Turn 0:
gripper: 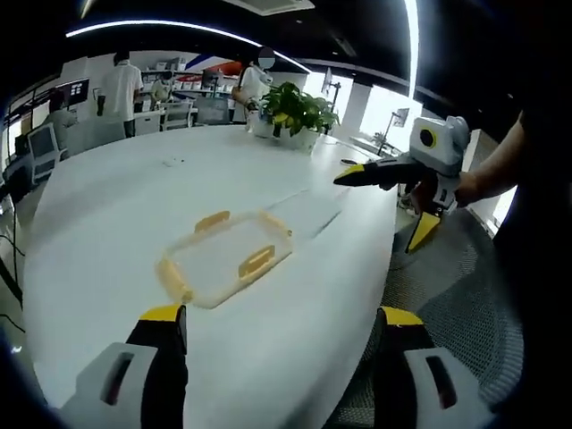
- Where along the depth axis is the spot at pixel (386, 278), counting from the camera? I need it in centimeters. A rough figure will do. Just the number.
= 28
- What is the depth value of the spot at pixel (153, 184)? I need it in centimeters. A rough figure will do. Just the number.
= 36
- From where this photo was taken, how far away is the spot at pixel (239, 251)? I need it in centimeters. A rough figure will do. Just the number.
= 26
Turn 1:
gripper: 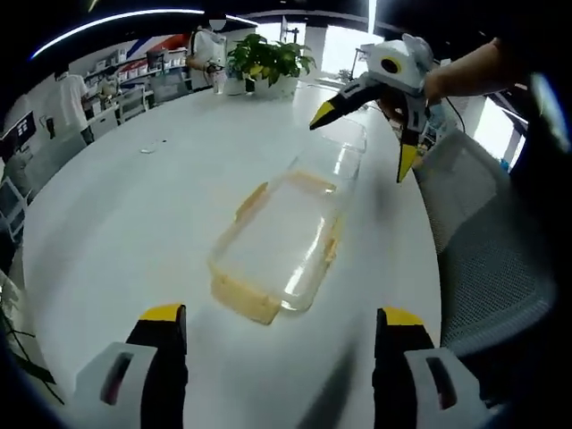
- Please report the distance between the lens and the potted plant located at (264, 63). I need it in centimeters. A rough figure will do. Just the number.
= 57
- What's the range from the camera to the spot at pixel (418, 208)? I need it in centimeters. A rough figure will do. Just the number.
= 27
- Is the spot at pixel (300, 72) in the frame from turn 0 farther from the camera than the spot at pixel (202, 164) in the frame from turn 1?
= yep
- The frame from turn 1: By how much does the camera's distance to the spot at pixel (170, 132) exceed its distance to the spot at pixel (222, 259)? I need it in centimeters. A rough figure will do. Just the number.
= 24
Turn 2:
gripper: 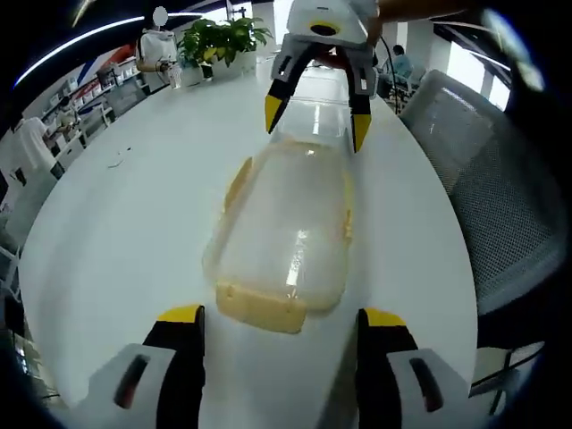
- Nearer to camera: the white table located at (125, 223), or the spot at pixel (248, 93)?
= white table located at (125, 223)
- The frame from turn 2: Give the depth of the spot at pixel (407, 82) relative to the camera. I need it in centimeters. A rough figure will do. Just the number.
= 189
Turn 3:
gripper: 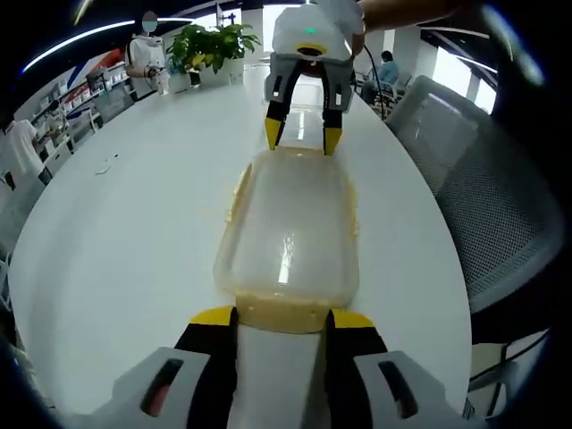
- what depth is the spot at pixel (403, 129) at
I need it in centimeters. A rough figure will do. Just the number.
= 33
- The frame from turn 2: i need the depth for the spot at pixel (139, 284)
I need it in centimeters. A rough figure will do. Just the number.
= 13
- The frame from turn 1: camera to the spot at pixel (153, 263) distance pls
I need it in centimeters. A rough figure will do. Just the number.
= 17
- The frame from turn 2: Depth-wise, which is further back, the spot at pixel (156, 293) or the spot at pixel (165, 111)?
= spot at pixel (165, 111)
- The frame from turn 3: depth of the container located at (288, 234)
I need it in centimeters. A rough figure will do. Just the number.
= 15
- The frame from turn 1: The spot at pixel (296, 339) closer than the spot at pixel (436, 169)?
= yep
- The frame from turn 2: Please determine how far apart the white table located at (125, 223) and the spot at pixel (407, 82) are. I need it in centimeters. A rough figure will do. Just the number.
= 354
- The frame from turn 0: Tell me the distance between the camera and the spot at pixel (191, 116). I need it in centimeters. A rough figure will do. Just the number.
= 242
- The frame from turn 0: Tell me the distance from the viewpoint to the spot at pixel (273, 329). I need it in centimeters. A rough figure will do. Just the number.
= 18
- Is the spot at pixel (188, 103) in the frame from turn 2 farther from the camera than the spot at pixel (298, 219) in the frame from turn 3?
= yep
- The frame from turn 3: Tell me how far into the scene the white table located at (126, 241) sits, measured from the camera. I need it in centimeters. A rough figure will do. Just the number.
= 15
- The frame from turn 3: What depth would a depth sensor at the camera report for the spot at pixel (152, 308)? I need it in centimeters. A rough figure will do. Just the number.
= 12
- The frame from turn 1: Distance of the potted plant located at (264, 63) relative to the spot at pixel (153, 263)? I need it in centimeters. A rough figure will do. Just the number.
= 80
